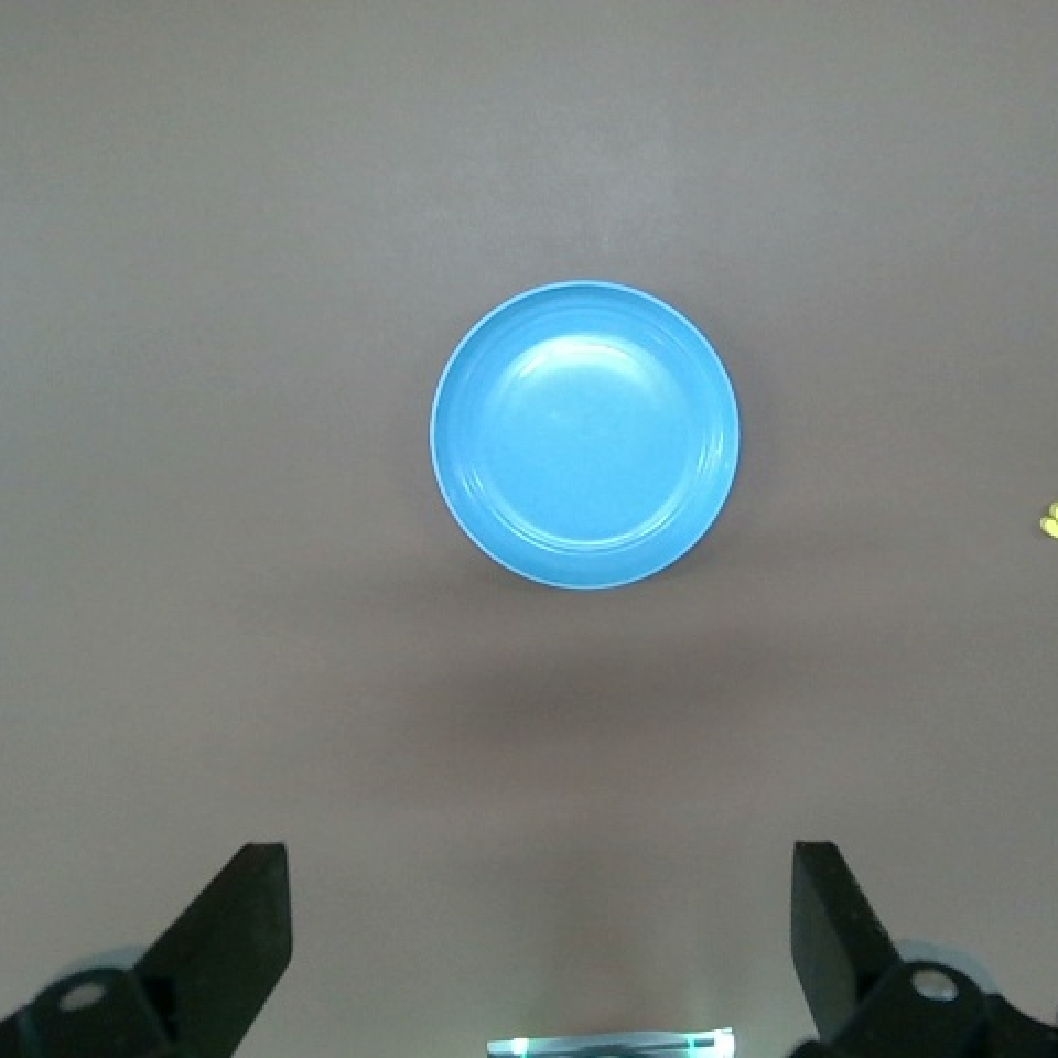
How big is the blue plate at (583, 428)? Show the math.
Physical size ~ 19.6 cm
Opposite edges: (430, 435), (737, 435)
Apparent size = 737 - 430 = 307 px
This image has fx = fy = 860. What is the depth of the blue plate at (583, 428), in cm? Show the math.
Depth = focal length * physical size / apparent size = 860 * 19.6 / 307 = 54.9 cm
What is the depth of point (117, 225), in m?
0.54
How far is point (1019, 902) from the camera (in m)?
0.64
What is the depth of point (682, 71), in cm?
52.3
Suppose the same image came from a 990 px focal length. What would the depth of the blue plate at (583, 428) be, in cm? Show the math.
Depth = focal length * physical size / apparent size = 990 * 19.6 / 307 = 63.2 cm
